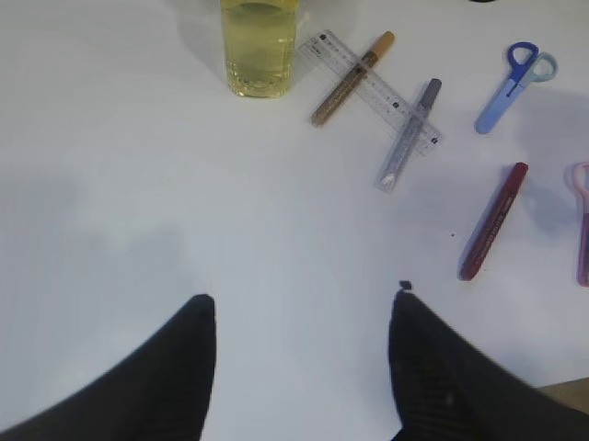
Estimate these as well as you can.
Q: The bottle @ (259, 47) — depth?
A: 36.7 cm
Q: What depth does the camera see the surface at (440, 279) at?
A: 40.2 cm
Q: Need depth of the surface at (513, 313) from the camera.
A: 39.9 cm
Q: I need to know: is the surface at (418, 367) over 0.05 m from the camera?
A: yes
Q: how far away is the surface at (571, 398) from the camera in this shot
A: 39.1 cm
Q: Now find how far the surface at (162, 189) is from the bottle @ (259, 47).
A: 15.0 cm
